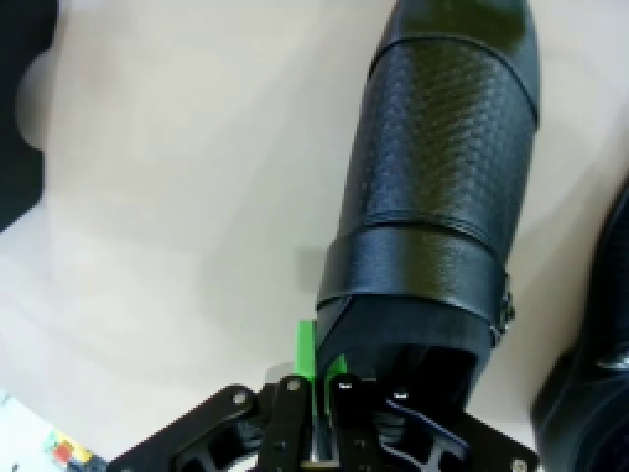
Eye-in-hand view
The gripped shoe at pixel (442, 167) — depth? 10.7 centimeters
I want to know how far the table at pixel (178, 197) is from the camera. 20.4 centimeters
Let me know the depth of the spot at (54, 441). 56.1 centimeters
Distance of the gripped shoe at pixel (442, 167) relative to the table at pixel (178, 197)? 15.6 centimeters
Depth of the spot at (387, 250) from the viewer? 9.9 centimeters
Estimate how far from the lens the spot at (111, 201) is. 21.4 centimeters
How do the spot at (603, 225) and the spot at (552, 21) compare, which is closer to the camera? the spot at (552, 21)
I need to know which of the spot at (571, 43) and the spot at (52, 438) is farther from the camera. the spot at (52, 438)
